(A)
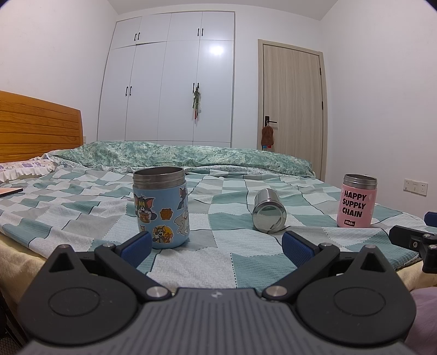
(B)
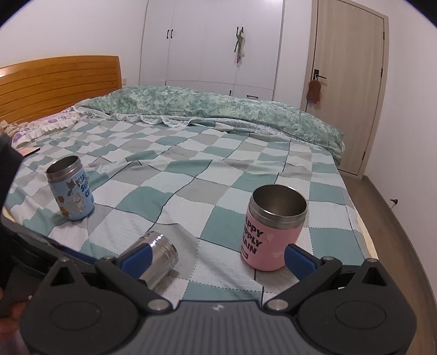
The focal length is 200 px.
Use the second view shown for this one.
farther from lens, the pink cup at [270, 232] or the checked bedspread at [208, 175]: the checked bedspread
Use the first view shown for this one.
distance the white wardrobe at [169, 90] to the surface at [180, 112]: 0.32 metres
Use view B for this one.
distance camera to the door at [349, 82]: 1.51 metres
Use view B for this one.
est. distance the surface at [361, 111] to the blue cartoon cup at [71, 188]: 2.38 metres
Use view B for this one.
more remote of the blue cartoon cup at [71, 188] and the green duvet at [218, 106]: the green duvet
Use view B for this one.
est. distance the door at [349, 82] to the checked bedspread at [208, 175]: 2.02 metres
